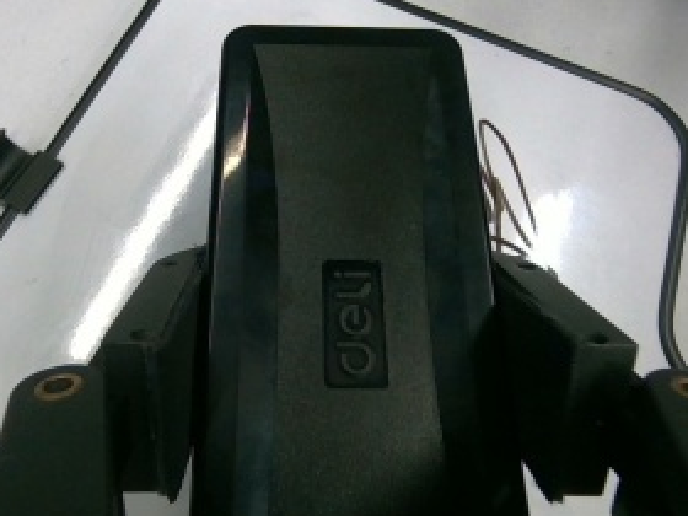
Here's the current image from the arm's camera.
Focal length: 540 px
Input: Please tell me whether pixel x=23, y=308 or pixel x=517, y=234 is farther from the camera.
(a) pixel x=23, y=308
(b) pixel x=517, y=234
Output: (b) pixel x=517, y=234
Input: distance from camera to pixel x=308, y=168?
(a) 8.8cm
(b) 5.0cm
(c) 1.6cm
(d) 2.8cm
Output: (a) 8.8cm
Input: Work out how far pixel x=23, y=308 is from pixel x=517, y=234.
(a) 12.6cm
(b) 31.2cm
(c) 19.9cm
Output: (a) 12.6cm
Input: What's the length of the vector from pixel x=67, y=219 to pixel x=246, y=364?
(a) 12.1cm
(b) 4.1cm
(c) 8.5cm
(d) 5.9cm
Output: (c) 8.5cm
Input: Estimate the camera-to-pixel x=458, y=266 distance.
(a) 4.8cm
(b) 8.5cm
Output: (b) 8.5cm
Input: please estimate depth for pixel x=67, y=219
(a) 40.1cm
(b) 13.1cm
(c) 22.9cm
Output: (b) 13.1cm
